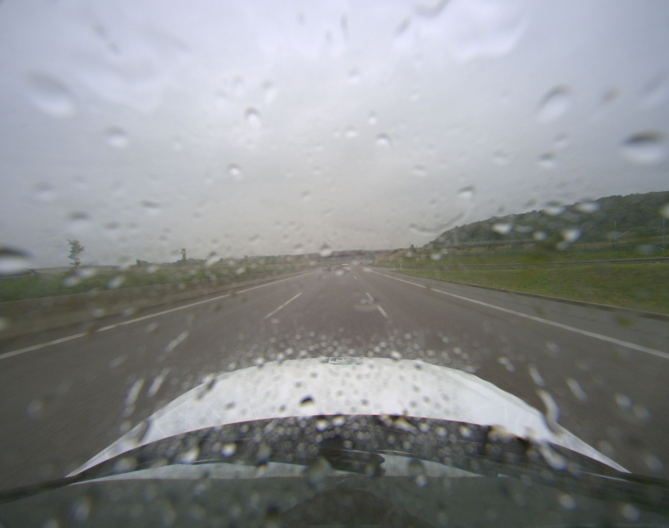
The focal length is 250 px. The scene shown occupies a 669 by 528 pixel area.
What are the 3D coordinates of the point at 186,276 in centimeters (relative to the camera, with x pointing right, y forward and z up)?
(-775, 1268, -70)

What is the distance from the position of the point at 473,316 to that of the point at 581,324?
7.35ft

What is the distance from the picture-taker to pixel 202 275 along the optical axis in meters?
13.9

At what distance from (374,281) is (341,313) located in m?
14.1

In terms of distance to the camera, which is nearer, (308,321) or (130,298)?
(308,321)

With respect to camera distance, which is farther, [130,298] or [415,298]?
[415,298]

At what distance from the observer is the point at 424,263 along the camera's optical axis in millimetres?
62519

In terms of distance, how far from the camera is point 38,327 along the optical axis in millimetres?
5924

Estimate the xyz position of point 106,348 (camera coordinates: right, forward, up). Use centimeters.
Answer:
(-436, 469, -160)

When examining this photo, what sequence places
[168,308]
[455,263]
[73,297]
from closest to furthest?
[73,297]
[168,308]
[455,263]

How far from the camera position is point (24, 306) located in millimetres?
5741

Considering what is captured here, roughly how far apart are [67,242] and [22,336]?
3511 centimetres

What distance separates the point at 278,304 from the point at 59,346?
5564 mm

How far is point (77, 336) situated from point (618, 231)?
36.9 m

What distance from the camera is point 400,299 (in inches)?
414

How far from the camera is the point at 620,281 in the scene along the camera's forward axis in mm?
10822

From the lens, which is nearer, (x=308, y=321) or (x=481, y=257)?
(x=308, y=321)

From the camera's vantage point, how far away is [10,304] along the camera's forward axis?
5.51 metres

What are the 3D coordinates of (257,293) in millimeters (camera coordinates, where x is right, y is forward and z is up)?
(-4393, 13426, -1631)

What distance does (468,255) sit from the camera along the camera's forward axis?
47.9 m

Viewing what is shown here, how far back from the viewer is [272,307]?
8942 millimetres

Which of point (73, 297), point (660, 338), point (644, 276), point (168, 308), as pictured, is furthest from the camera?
point (644, 276)

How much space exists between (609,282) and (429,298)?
8190 mm
